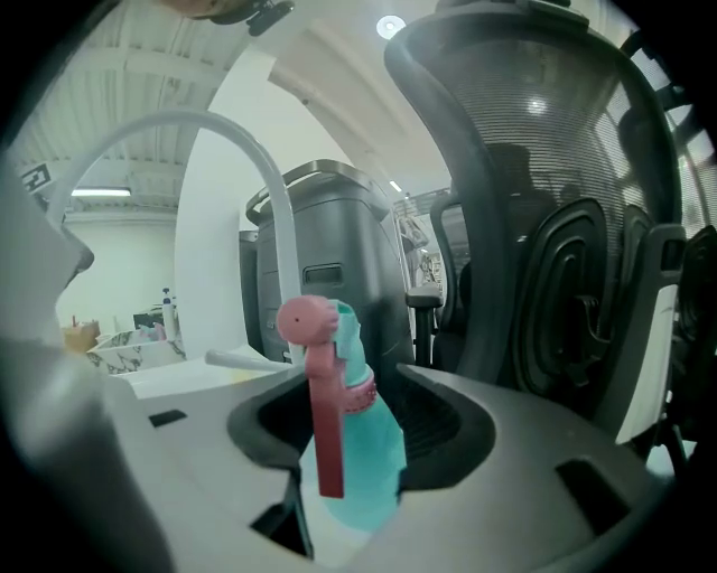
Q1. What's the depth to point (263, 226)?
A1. 0.566 metres

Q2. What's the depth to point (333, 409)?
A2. 0.080 metres

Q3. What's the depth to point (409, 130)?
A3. 3.541 metres

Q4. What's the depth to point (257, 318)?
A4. 0.638 metres

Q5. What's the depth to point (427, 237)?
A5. 1.647 metres

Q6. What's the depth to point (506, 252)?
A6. 0.137 metres

